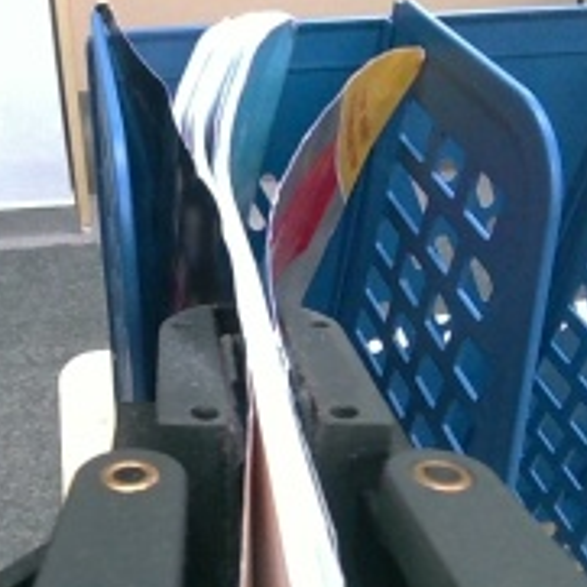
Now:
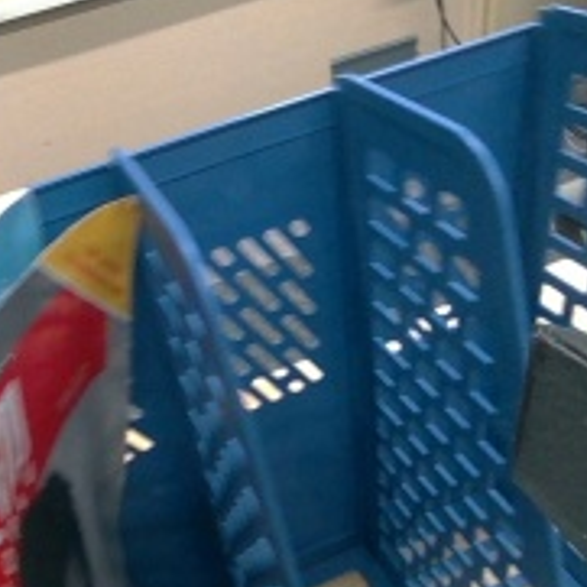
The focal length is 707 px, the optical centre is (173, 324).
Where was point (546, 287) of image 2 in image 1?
out of view
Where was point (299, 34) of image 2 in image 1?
out of view
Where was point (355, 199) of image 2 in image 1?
out of view
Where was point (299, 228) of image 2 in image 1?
hidden
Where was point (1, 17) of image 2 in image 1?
out of view
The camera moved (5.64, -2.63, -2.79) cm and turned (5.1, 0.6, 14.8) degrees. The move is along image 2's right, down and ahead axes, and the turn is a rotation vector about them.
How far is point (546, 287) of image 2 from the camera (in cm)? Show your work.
In image 1: out of view, so can't triangulate
Depth ~ 30.3 cm
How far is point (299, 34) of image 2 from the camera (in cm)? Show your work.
In image 1: out of view, so can't triangulate
Depth ~ 149.5 cm
